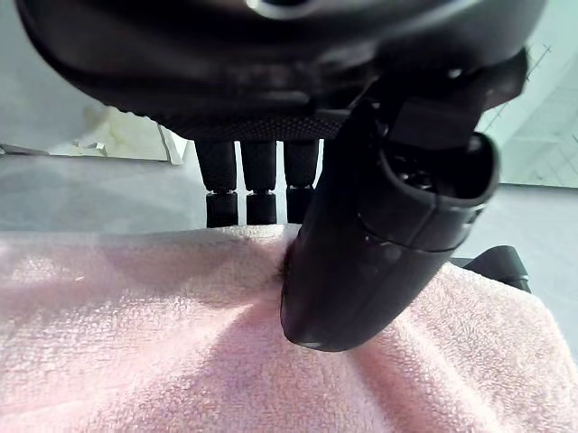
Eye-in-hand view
Using depth, how far is the surface at x=239, y=214 from the surface at x=46, y=172? Answer in mm. No need to be exact. Number only.
228
What depth would a depth sensor at the camera report for the surface at x=239, y=214? Answer in mm. No need to be exact. Number only.
151
For the surface at x=46, y=172 and the surface at x=238, y=325, which is farther from the camera?
surface at x=46, y=172
Need the camera-distance difference: the surface at x=9, y=117 minus the surface at x=240, y=391. Answer in mm. No need to be exact. Number only.
136
Compare the depth of the surface at x=28, y=181 and the surface at x=213, y=365; which is closer to the camera?
surface at x=213, y=365
